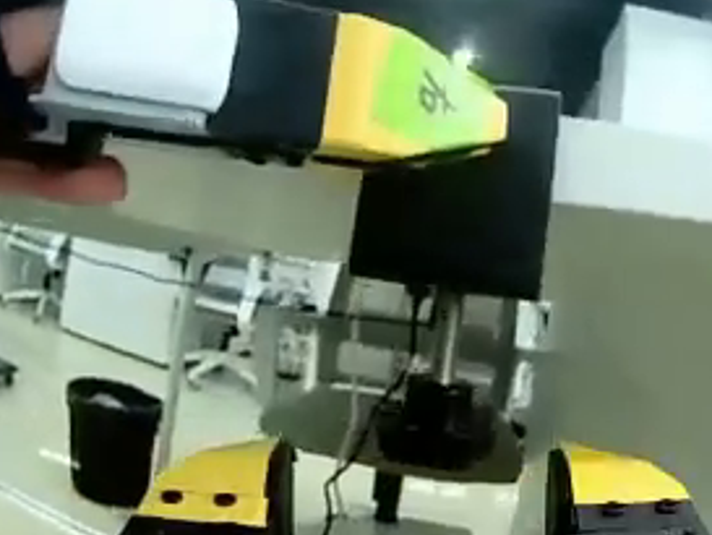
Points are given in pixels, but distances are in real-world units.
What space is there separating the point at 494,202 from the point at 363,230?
0.034 m

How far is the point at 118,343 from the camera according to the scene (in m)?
2.940

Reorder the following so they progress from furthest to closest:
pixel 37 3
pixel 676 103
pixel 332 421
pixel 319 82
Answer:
pixel 676 103 > pixel 332 421 > pixel 319 82 > pixel 37 3

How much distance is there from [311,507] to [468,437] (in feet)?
4.913

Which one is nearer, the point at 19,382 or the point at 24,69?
the point at 24,69

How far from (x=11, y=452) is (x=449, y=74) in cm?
169.7

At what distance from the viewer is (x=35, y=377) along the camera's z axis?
6.646 ft

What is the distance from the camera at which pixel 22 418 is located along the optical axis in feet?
5.162

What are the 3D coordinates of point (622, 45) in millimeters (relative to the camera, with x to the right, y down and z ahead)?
(1657, -1363, 2950)

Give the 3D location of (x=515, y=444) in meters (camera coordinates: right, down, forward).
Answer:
(0.300, 0.358, 1.017)

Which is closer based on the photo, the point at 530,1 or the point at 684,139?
the point at 684,139

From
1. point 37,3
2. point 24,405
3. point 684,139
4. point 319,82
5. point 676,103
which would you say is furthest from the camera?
point 676,103

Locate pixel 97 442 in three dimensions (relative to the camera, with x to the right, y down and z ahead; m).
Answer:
(-0.643, 0.449, 1.214)

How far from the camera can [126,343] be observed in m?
2.931

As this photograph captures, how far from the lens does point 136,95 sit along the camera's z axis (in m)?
0.084

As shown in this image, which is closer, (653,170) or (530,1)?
(653,170)

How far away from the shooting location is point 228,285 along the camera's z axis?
314.9cm

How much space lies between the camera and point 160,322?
9.475 ft

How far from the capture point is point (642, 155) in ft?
0.432

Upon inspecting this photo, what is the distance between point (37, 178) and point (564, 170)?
137 millimetres

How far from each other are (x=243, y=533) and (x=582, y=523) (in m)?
0.052

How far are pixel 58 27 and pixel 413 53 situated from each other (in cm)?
6.5

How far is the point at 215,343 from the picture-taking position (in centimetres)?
318.5
